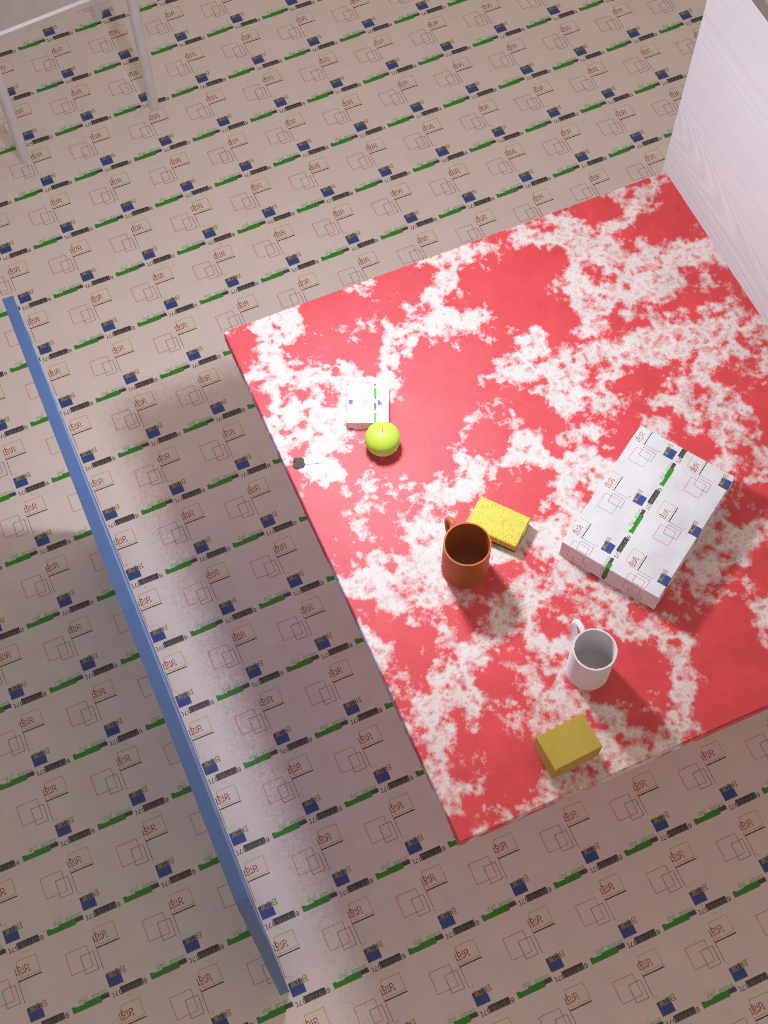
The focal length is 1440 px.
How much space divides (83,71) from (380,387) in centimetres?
178.8

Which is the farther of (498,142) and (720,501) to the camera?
(498,142)

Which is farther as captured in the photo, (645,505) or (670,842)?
(670,842)

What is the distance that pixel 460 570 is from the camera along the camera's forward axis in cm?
254.7

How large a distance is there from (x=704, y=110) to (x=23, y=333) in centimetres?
135.7

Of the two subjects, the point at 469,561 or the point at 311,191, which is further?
the point at 311,191

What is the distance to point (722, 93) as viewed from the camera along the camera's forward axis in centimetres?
269.3

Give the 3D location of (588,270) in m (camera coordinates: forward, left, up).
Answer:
(2.925, -0.415, 0.490)

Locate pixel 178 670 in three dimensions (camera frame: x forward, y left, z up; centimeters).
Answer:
(324.1, 46.2, -35.6)

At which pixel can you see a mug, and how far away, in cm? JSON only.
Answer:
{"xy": [465, 554], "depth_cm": 264.4}

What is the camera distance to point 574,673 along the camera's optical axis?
249.6cm

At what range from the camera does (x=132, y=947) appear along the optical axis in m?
2.98

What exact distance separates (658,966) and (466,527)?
1066mm

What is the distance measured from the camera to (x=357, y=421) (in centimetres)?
274.1

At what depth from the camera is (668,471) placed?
266.0cm

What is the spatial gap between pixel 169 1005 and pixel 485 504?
1.22 meters

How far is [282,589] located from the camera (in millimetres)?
3327

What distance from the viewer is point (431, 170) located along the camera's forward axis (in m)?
3.86

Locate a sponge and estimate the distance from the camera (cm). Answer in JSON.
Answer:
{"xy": [500, 523], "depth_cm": 264.6}
